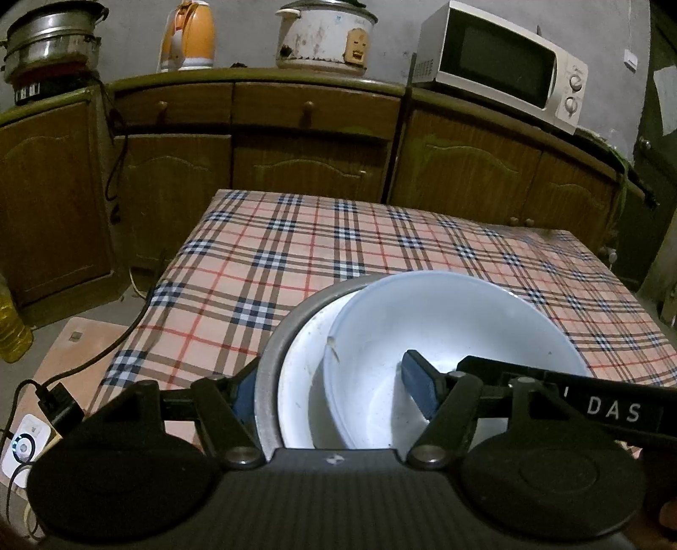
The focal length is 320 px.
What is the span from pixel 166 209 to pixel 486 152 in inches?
33.41

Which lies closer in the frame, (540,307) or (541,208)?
(540,307)

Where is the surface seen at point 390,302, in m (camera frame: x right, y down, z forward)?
(0.025, 0.006, 0.149)

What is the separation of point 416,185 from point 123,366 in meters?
0.700

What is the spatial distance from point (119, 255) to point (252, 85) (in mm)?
671

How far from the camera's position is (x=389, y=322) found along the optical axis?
0.493 ft

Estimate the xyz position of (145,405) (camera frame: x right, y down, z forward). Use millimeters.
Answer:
(-56, 34, 75)

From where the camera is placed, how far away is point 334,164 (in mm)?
704

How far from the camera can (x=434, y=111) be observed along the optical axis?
61.1cm

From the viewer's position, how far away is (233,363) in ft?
0.830

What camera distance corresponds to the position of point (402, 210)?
0.593m

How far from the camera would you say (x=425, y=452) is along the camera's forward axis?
6.1 cm

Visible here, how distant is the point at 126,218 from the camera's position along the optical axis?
771 mm

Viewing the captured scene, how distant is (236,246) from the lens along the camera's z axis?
0.395 meters

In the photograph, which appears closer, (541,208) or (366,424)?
(366,424)

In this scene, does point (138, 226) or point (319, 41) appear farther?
point (138, 226)

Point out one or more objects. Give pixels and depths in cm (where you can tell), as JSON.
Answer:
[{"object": "rice cooker", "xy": [326, 33], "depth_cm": 61.4}, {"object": "metal plate", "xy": [271, 363], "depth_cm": 11.7}, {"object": "orange kettle", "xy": [185, 36]}, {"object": "plaid-covered table", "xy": [338, 253], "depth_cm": 42.8}, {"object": "white plate", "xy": [305, 372], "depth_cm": 11.5}, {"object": "steel pot", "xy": [46, 38]}]
